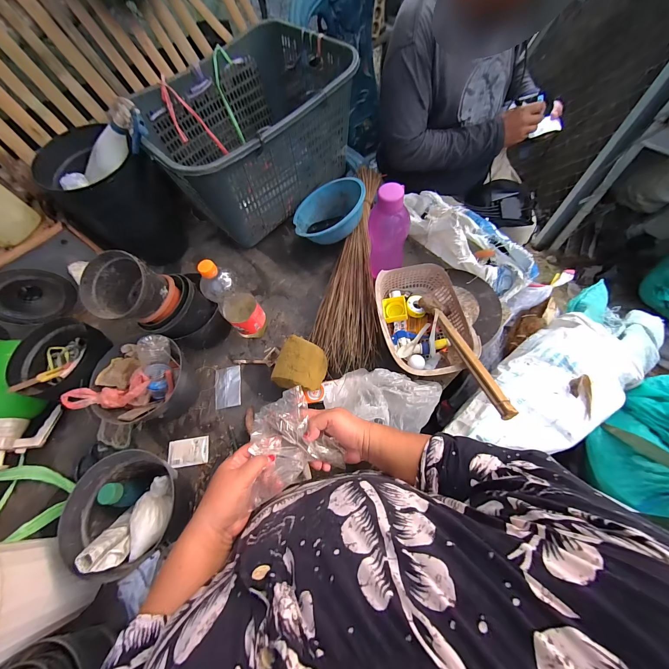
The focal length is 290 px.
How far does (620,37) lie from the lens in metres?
1.002

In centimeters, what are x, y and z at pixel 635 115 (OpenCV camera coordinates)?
(101.3, -73.8, 96.4)

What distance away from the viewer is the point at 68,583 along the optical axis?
49.2 cm

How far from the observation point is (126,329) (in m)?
0.820

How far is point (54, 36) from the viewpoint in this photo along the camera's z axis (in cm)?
68.8

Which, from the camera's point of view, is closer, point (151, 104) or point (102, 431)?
point (102, 431)

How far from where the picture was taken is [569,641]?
0.441ft

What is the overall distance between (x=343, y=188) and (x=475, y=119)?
421mm

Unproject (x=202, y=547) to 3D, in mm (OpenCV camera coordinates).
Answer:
(-149, 241, 324)

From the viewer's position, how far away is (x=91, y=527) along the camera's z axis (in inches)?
20.18

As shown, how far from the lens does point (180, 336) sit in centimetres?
63.5

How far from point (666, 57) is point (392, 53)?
0.913 metres

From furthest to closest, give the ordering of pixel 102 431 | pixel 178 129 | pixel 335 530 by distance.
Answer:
pixel 178 129 > pixel 102 431 > pixel 335 530

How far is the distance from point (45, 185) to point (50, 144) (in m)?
0.128

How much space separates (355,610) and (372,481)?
118mm

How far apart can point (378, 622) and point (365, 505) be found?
3.53 inches

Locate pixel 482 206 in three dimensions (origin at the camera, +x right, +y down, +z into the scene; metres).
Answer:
(0.489, -0.421, 0.946)

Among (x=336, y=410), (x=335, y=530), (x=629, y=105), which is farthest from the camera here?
(x=629, y=105)

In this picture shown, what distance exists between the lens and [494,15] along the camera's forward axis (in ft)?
2.178

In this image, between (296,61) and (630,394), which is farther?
(296,61)

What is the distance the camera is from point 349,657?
16.4 centimetres

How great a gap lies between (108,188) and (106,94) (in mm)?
323

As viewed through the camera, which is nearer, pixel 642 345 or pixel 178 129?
pixel 642 345
